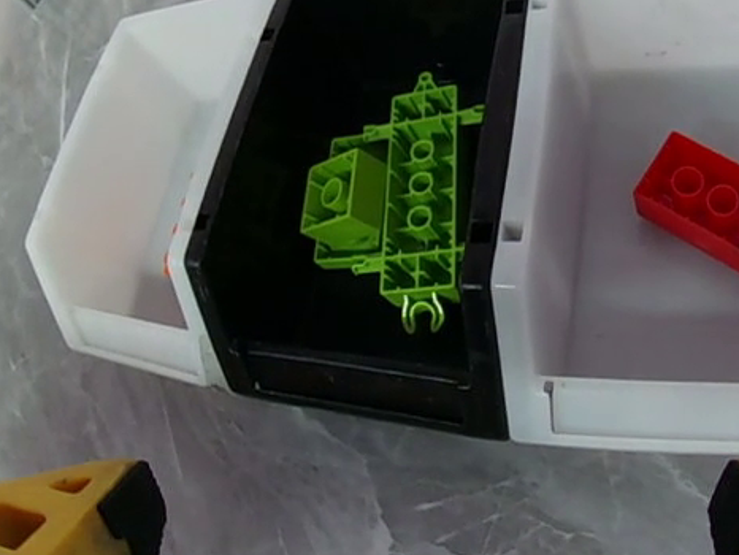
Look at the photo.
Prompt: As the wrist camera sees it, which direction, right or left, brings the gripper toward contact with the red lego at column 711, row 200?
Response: right

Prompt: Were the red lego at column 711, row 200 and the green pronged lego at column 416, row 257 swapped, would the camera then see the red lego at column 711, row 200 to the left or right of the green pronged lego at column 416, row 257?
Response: left

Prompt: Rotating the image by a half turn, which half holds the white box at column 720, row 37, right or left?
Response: left

